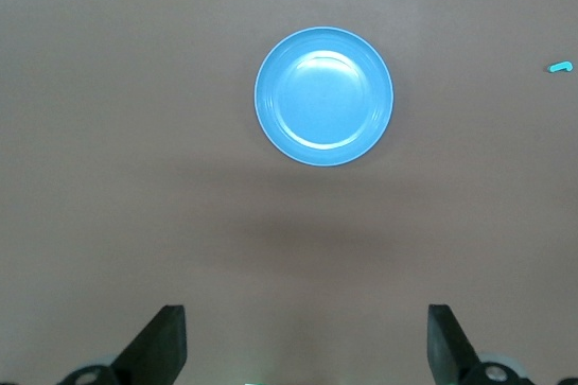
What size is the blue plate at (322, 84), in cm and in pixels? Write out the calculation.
Physical size ≈ 19.8 cm
Edge pixels: (274, 47), (373, 145)
Apparent size = √((373 - 274)² + (145 - 47)²) = 139 px
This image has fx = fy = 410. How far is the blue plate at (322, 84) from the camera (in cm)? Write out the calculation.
Depth = focal length × physical size / apparent size = 410 × 19.8 / 139 = 58.4 cm
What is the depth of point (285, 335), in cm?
68.5
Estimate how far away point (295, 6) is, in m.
0.59
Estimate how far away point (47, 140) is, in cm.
61.6
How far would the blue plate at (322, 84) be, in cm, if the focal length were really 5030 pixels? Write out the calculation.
Depth = focal length × physical size / apparent size = 5030 × 19.8 / 139 = 716.5 cm
